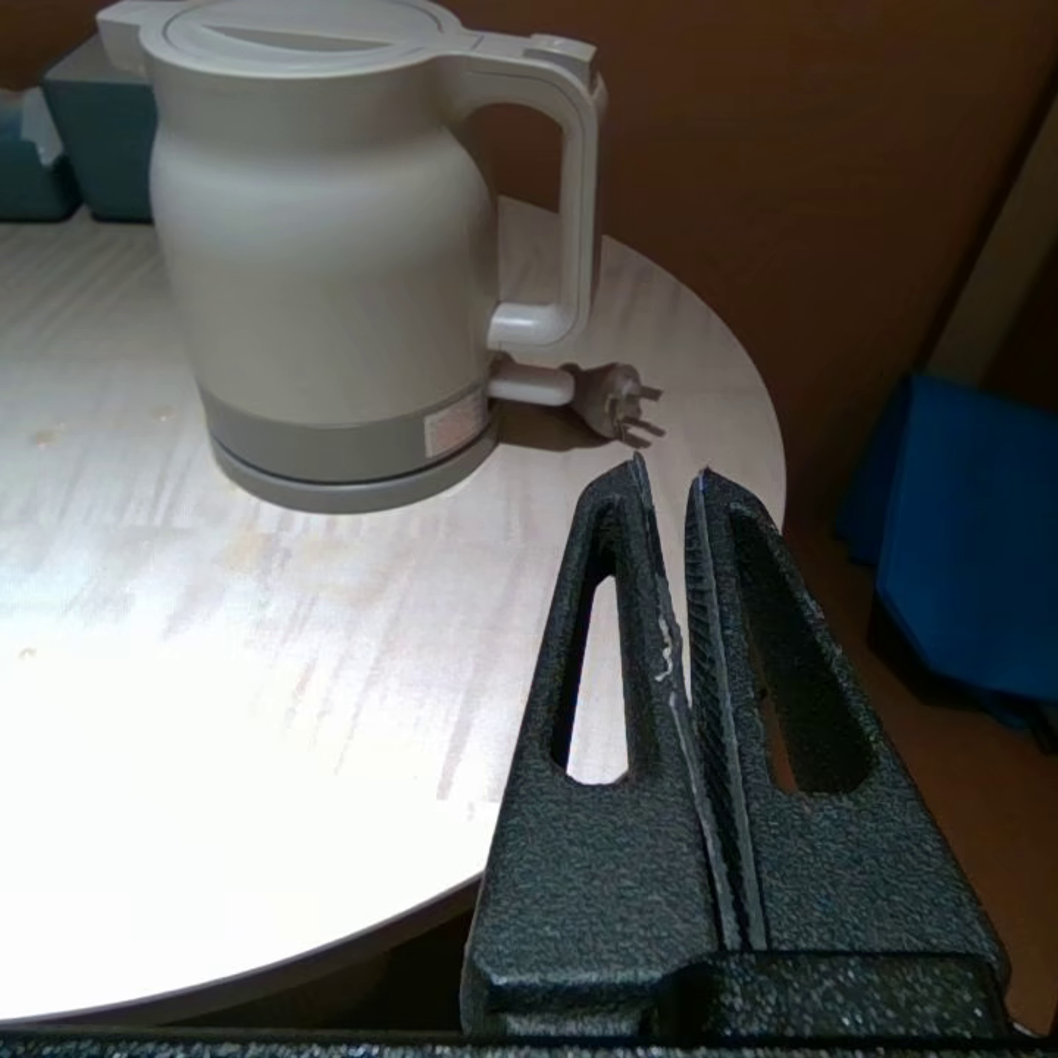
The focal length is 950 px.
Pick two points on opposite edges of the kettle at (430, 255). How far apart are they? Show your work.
Actual size: about 17.0 cm
Endpoints: (163, 255), (595, 255)
Apparent size = 595 - 163 = 432 px
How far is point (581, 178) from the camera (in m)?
0.355
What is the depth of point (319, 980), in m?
0.295
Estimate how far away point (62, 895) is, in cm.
29.6
